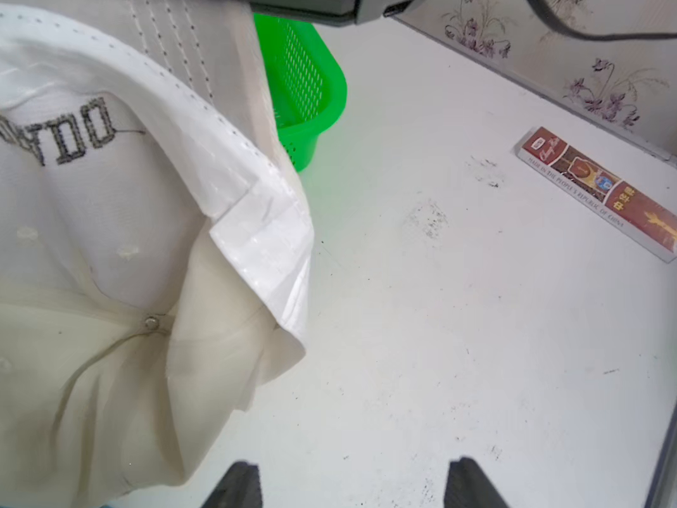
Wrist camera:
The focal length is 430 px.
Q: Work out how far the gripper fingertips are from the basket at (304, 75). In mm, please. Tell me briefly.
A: Close to 439 mm.
